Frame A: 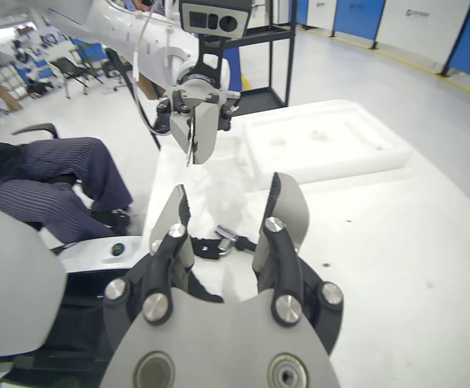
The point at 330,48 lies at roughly 293.2 centimetres from the camera.
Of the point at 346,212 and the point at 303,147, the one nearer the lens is the point at 346,212.
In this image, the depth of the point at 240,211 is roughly 32.6 centimetres.
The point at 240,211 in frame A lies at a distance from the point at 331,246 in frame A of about 15.8 centimetres.
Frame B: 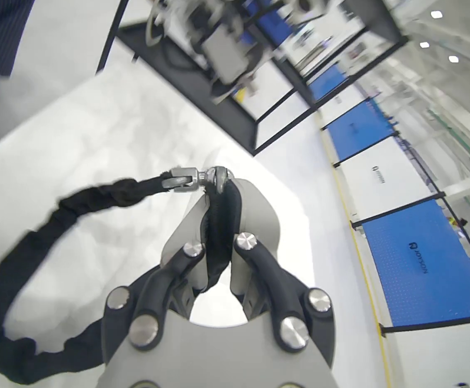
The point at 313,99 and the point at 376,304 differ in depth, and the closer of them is the point at 313,99.
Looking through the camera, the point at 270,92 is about 274.4 centimetres away.
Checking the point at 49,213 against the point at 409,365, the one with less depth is the point at 49,213.
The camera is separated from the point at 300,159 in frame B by 260.2 centimetres.
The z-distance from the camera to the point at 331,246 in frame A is 25.8 centimetres.
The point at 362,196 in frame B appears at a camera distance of 309.7 centimetres.
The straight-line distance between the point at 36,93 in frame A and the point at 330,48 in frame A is 575.9 centimetres.
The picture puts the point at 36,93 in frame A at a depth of 329.4 centimetres.
